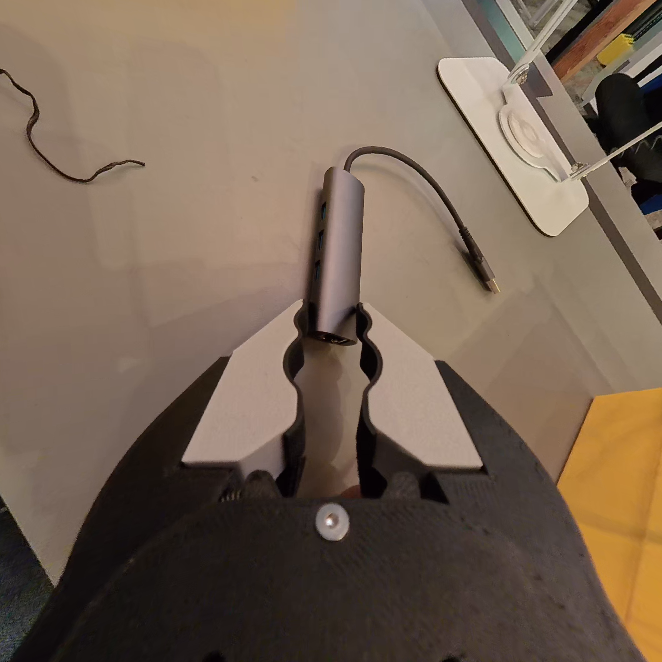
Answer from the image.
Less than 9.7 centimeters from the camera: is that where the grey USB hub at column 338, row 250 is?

No.

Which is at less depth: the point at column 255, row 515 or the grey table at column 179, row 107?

point at column 255, row 515

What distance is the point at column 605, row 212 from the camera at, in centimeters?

38.9

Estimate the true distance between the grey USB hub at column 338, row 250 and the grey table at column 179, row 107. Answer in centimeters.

12.2

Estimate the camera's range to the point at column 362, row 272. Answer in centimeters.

18.2

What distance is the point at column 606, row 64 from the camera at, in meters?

3.193

